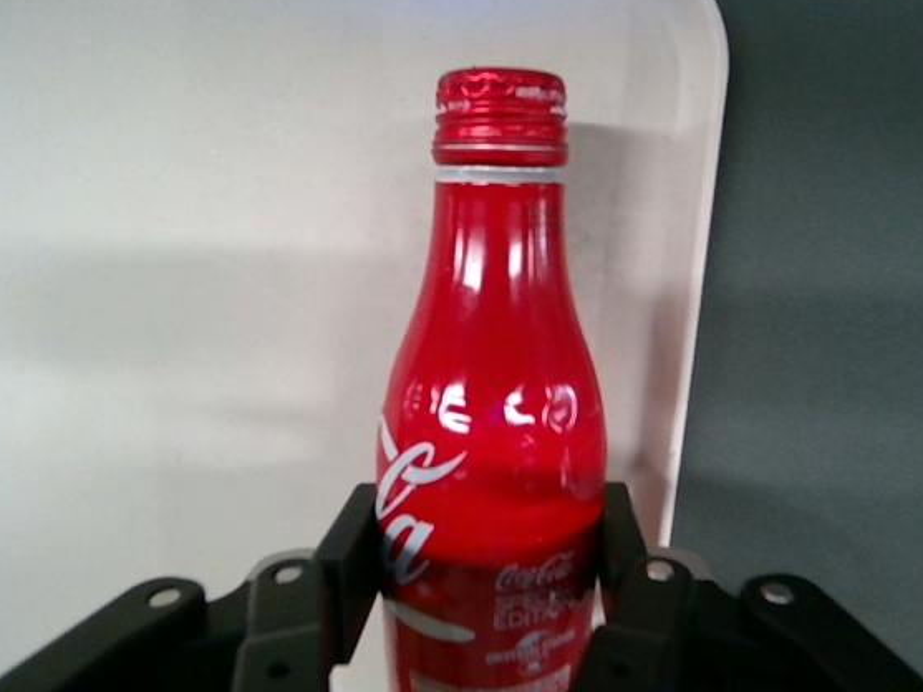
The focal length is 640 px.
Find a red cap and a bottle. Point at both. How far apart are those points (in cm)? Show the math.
Red cap: at (502, 116), depth ≈ 12.0 cm
Bottle: at (491, 452), depth ≈ 11.9 cm
Offset in the image plane ≈ 6.3 cm
Depth offset = 12.0 − 11.9 = 0.1 cm
Total distance = √(offset in the image plane² + depth offset²) = √(6.3² + 0.1²) = 6.3 cm
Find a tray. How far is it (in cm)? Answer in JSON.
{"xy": [211, 70], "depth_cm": 17.6}
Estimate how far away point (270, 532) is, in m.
0.19
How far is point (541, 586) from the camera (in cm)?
12.4
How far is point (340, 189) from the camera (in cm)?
17.9
